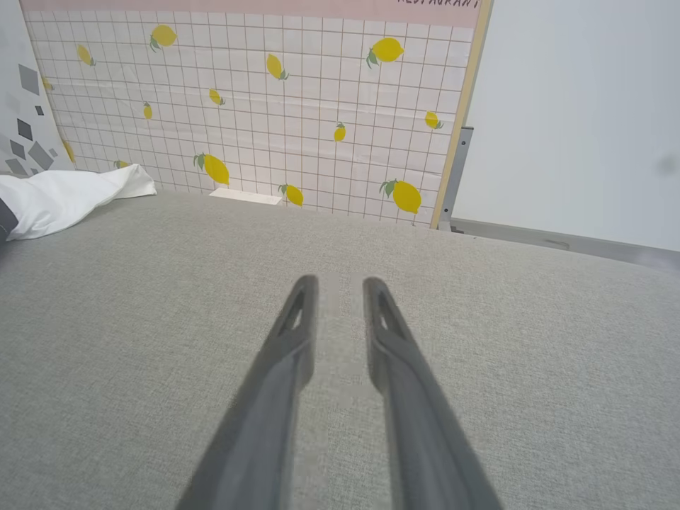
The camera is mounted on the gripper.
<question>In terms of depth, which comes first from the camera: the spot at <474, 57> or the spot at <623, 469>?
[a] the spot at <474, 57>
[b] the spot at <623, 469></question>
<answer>b</answer>
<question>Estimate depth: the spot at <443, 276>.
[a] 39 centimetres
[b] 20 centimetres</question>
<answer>a</answer>
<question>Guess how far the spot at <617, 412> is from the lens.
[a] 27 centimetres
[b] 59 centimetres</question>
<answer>a</answer>
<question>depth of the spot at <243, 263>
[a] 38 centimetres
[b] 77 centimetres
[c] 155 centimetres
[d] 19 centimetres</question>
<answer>a</answer>
